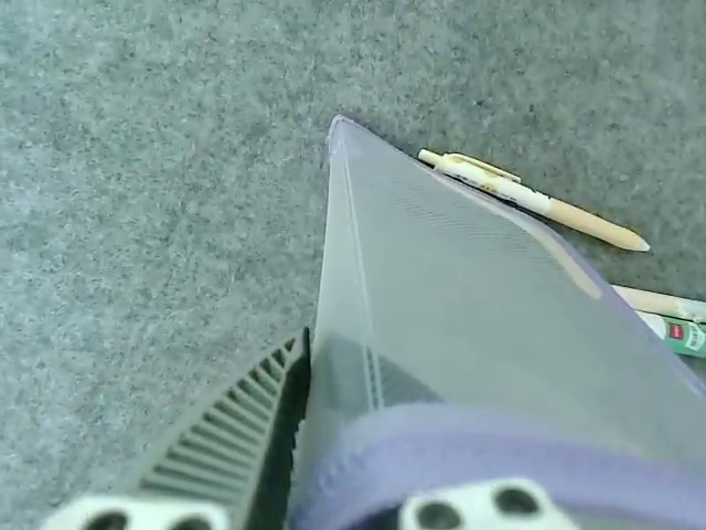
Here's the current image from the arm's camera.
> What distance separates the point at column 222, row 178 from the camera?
246 millimetres
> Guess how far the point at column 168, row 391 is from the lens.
254 millimetres
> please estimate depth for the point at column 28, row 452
247 millimetres
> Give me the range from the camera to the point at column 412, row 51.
254 millimetres
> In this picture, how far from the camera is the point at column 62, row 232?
238 millimetres
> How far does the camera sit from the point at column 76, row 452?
251 millimetres
